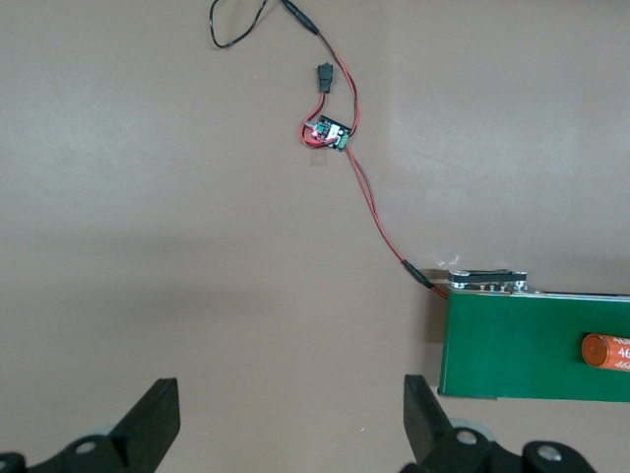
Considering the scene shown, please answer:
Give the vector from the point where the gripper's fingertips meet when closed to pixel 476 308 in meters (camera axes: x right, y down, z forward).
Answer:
(0.228, 0.031, 0.356)

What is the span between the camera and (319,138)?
543 mm

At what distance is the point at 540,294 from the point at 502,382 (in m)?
0.135

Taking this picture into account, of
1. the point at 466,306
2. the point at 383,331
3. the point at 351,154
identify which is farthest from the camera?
the point at 383,331

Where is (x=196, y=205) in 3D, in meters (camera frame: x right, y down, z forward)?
(-0.180, -0.052, 0.562)

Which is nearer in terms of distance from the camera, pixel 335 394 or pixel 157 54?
pixel 157 54

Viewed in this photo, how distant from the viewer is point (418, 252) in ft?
1.895

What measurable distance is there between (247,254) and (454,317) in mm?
309

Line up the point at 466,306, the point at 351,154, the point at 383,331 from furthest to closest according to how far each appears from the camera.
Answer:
the point at 383,331, the point at 351,154, the point at 466,306

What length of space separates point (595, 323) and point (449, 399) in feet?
0.784

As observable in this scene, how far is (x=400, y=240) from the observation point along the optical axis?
57.5cm

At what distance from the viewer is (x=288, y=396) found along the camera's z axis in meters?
0.606

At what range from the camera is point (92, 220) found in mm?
562

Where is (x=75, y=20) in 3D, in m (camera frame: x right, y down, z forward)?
(-0.336, -0.306, 0.524)

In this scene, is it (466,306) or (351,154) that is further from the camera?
(351,154)

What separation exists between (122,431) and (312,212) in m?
0.466

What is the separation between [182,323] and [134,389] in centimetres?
13.6

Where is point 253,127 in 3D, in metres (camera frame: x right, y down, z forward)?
(-0.093, -0.163, 0.548)

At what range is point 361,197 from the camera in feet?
1.852

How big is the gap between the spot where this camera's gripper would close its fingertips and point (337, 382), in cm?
47.1

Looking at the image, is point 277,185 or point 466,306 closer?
point 466,306

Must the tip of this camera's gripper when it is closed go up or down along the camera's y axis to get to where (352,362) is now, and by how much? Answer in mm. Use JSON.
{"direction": "down", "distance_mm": 129}

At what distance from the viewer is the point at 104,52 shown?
0.531 m

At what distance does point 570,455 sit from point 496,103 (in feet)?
1.826

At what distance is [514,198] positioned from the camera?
0.568m

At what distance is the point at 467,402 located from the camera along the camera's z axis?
0.612 metres

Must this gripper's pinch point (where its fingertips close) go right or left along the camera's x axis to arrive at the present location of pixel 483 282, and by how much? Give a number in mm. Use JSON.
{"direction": "right", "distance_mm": 241}
